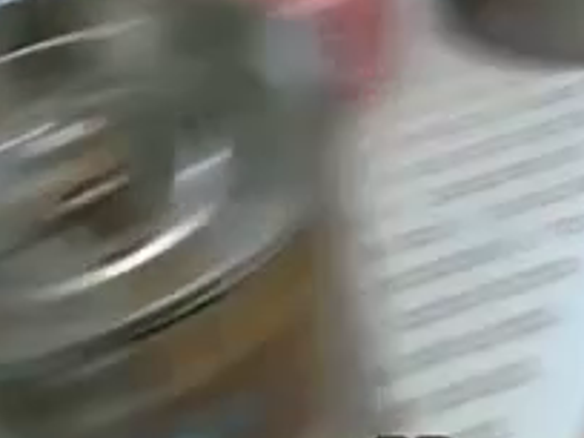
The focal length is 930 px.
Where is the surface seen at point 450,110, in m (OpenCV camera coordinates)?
(0.044, -0.030, 0.261)

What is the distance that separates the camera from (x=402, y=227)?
23.1 centimetres

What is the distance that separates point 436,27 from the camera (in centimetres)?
29.1

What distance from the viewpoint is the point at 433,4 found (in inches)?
11.80

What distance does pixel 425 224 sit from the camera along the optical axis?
23.1 centimetres

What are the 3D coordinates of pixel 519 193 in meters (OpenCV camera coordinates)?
(0.058, -0.006, 0.234)

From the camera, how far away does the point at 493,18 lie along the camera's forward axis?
24.7cm

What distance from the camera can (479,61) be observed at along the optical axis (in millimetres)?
275

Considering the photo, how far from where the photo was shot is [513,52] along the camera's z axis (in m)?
0.253

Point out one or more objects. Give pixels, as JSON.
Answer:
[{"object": "silver tin", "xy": [84, 221]}]

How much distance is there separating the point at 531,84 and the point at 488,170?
0.123 ft

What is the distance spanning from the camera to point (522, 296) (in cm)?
21.1

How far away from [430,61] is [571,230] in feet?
0.259
